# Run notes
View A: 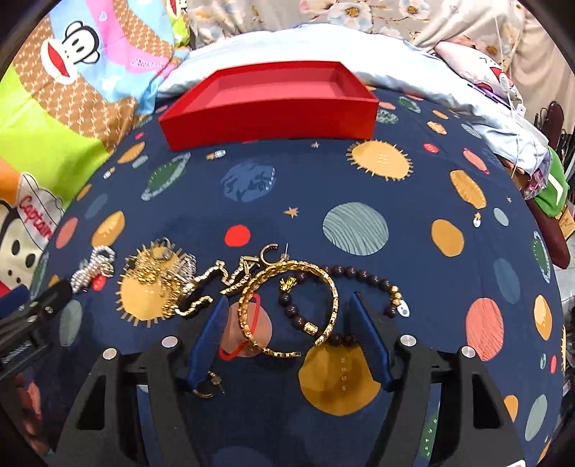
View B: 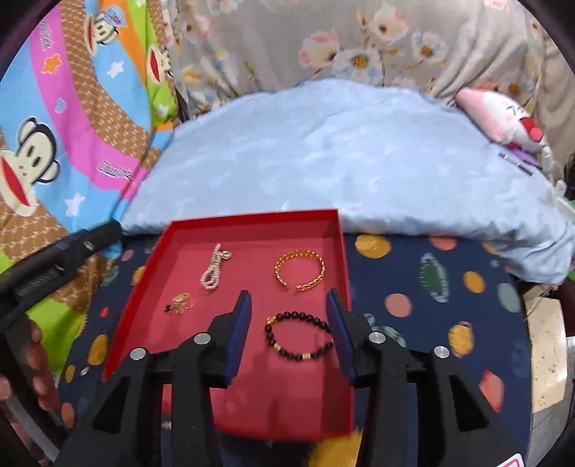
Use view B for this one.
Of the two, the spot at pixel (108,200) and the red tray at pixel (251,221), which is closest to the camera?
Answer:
The red tray at pixel (251,221).
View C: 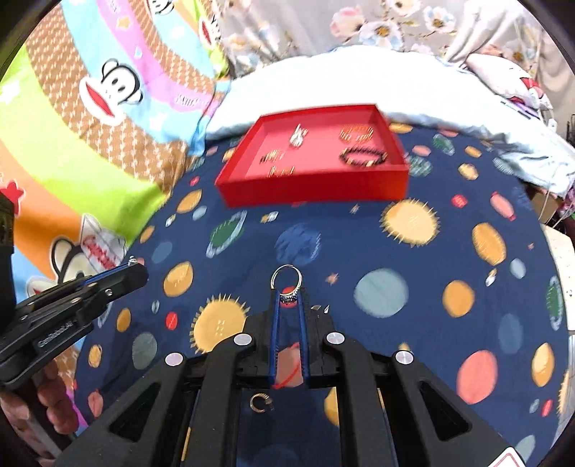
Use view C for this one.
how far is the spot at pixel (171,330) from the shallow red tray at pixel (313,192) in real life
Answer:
0.232 m.
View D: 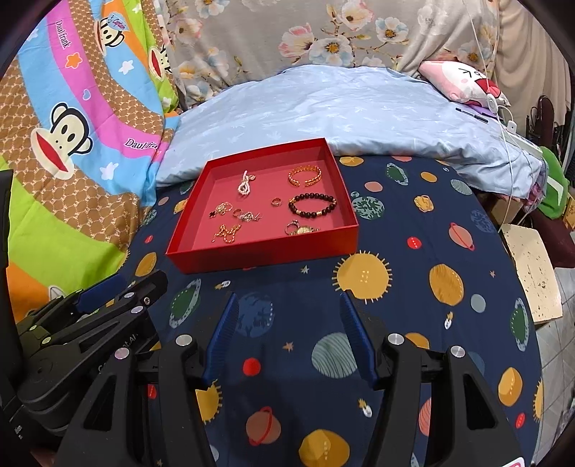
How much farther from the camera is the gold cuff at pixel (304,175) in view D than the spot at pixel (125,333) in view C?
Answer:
0.176 m.
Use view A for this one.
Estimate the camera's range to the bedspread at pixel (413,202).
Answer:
0.170 m.
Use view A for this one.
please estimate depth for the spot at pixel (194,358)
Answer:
0.064 m.
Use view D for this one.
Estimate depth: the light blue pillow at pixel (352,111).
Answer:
0.510 m.
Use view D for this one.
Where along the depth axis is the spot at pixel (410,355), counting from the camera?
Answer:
0.064 m.
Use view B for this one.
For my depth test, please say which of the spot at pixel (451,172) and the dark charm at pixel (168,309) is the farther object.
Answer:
The spot at pixel (451,172).
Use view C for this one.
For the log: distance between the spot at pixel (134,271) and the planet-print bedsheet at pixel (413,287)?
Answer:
0.236 m.
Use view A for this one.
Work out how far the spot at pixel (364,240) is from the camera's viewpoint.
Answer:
0.152 m.
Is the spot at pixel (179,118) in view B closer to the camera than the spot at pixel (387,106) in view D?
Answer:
No.
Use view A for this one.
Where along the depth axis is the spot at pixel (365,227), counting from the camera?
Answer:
0.158 m.
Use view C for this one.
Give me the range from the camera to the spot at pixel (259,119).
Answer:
0.402 m.
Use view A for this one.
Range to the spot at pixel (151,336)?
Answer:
0.119 m.
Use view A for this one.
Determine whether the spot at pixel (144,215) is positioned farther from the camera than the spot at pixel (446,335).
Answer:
Yes.
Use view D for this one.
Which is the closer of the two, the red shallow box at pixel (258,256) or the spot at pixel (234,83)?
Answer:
The red shallow box at pixel (258,256).
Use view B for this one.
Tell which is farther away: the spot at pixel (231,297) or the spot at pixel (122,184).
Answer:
The spot at pixel (122,184).
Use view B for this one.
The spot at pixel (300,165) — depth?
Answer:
0.374 m.
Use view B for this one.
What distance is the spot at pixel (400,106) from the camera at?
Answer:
0.627 m.
